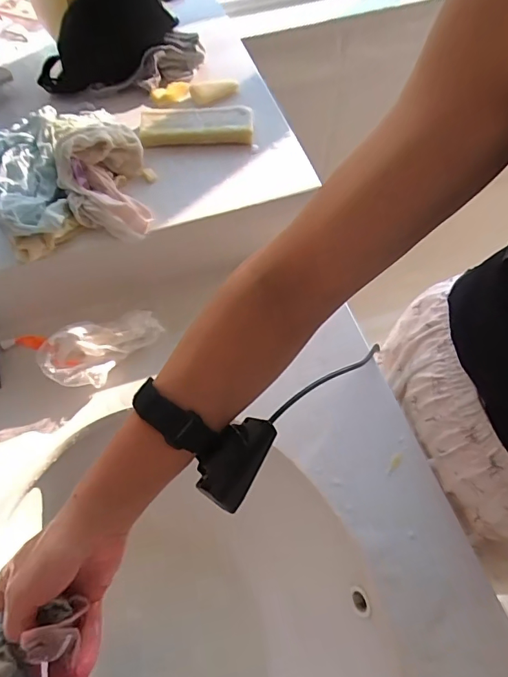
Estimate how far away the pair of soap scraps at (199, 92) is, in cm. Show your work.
Endpoints: (150, 93), (238, 91)
Actual size ≈ 11.2 cm
Size in pixels = √((238 − 150)² + (93 − 91)²) = 88 px
Focal length ≈ 460 px
Depth = focal length × actual size ÷ size in pixels = 460 × 11.2 ÷ 88 = 58.5 cm
